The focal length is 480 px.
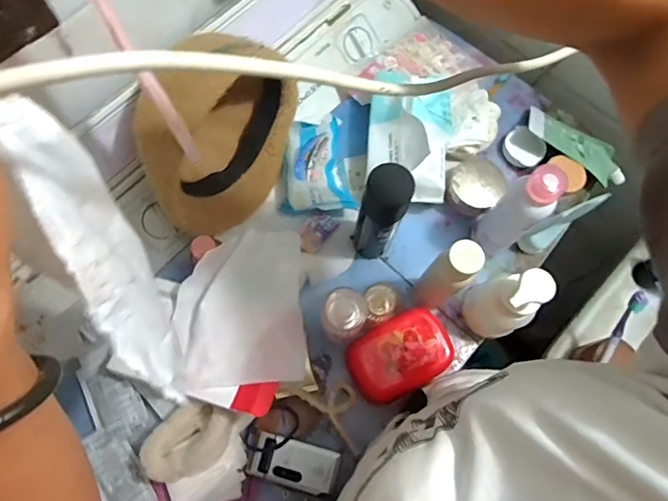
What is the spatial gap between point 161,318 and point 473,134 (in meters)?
0.500

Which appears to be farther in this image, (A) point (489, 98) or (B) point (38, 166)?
(A) point (489, 98)

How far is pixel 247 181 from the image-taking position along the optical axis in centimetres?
71.0

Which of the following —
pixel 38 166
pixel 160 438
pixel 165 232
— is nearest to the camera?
pixel 38 166

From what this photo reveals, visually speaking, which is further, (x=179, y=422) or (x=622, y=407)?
(x=179, y=422)

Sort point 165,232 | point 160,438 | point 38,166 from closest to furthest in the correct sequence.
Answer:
point 38,166
point 160,438
point 165,232

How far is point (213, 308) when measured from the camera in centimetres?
57.7

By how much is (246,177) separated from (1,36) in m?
0.340

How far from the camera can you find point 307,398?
23.48 inches

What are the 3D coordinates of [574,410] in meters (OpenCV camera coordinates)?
(0.121, 0.080, 0.253)

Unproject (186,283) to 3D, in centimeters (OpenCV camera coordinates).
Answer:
(-18.5, 4.1, 59.7)

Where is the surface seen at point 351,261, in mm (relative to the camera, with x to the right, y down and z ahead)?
(24, 15, 670)

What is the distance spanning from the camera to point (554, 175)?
0.503 meters

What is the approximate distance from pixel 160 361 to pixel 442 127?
0.484m

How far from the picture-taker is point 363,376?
0.590 m

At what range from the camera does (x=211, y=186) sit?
0.669 meters

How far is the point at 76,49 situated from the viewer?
19.63 inches

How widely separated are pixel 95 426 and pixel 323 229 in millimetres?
381

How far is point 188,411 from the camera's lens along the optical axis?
1.931ft

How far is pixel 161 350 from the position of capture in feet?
1.219

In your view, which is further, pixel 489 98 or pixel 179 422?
pixel 489 98

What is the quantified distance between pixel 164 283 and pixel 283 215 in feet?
0.605

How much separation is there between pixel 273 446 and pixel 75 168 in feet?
1.380
